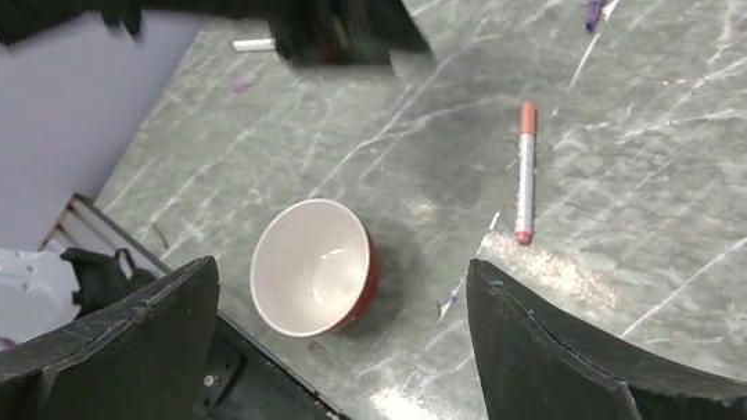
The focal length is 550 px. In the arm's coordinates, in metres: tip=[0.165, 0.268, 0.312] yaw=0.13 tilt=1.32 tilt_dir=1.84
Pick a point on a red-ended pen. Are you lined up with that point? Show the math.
Red-ended pen: pixel (528, 111)
Going straight down, the gripper lands at: (557, 380)
Offset right in the image ≈ 0.008 m (as if seen from straight overhead; perspective puts the point's pixel left of the landing spot)
Offset up in the image ≈ 0.219 m
Image right, in the arm's axes = (cos(yaw), sin(yaw)) = (cos(0.13), sin(0.13)) = (0.992, 0.130)
Image up, in the arm's axes = (-sin(yaw), cos(yaw)) = (-0.130, 0.992)
Move = offset right · image right + offset up · image up = 0.008 · (0.992, 0.130) + 0.219 · (-0.130, 0.992) = (-0.021, 0.218) m
Goal = tip + move = (0.165, 0.268) + (-0.021, 0.218) = (0.144, 0.486) m
Length of the move = √((-0.021)² + 0.218²) = 0.219 m
Lined up (within 0.02 m)? 0.219 ≥ 0.02, so no
